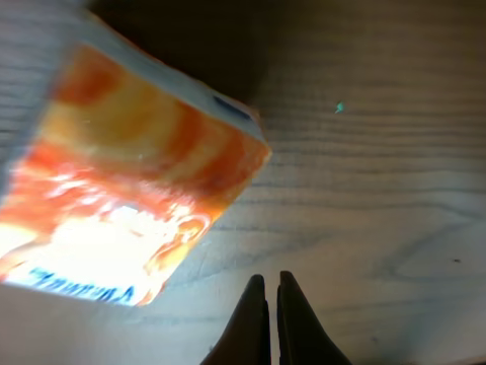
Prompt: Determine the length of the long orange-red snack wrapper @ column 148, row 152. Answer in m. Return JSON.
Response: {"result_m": 0.073}

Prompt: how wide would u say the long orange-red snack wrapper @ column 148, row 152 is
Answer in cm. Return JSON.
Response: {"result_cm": 4.8}

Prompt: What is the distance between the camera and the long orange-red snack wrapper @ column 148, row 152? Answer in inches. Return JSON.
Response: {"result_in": 3.1}

